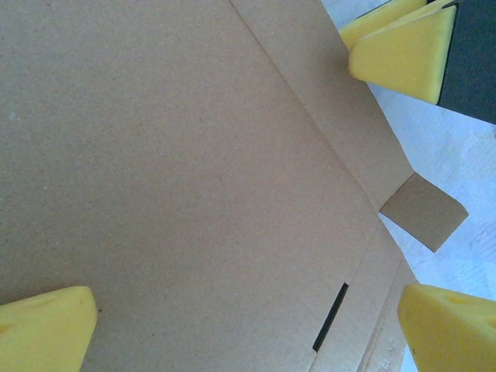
To aim the arm at the cardboard at 181,176, jog it 1 inch left and 1 inch up.
